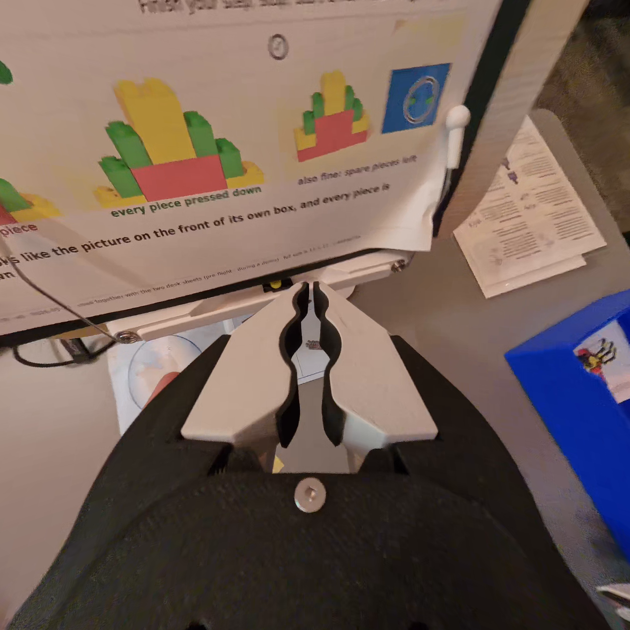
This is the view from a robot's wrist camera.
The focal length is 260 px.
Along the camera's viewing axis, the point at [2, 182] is 99 mm out.
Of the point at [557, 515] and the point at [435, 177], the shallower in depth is the point at [435, 177].
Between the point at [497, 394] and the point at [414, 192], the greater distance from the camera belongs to the point at [497, 394].
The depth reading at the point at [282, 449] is 290 mm.
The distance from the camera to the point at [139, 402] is 275 mm.
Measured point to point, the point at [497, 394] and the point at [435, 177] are 296 mm apart.
